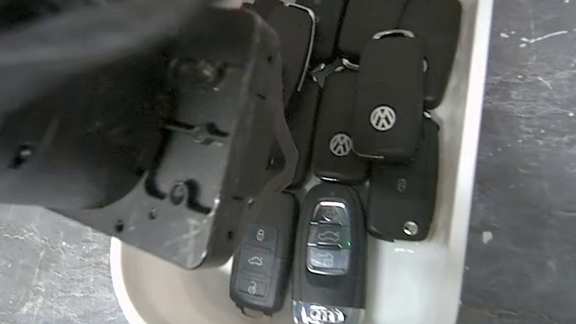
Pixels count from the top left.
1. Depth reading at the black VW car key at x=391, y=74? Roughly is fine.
9 inches
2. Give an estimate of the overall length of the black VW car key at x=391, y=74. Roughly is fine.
3 inches
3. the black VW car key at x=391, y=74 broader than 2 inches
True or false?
False
